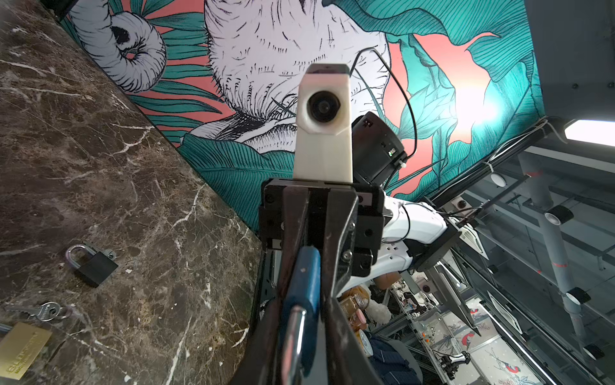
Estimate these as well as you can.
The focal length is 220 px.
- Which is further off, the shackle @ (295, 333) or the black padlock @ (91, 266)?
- The black padlock
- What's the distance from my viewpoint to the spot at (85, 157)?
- 33.4 centimetres
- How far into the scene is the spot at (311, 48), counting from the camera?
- 57.5 centimetres
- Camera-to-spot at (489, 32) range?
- 58.6 centimetres
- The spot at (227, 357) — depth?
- 34.4 centimetres
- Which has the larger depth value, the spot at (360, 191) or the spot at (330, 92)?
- The spot at (360, 191)
